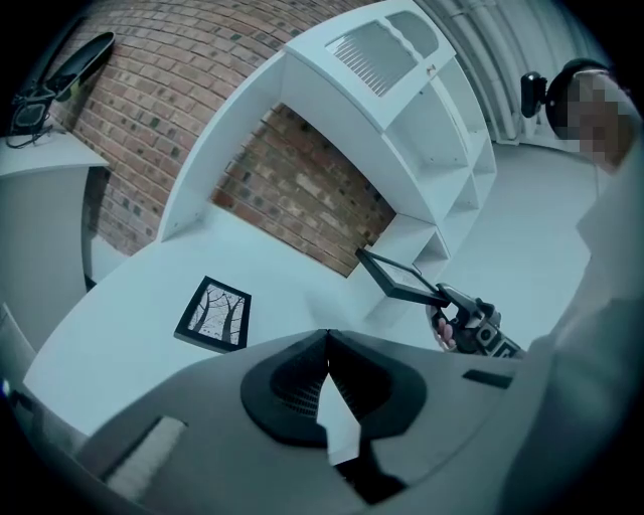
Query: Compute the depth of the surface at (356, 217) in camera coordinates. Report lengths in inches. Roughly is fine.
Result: Roughly 29 in from the viewpoint.
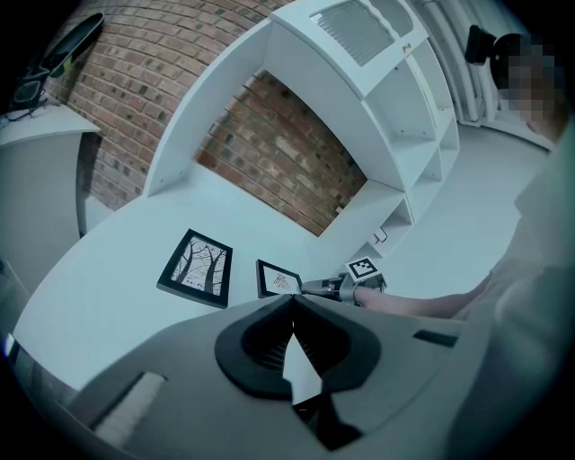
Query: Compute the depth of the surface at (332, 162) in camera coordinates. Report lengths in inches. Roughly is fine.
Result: Roughly 25 in from the viewpoint.
